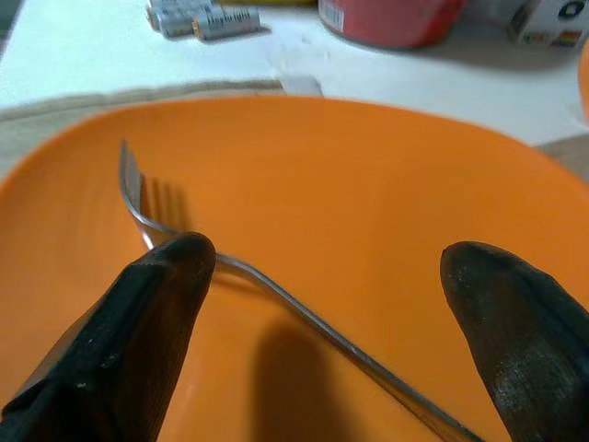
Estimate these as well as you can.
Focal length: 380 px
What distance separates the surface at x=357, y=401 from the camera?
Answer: 4.3 inches
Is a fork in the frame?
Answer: yep
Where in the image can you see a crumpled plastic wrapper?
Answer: no crumpled plastic wrapper visible
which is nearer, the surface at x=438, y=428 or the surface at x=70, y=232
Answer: the surface at x=438, y=428
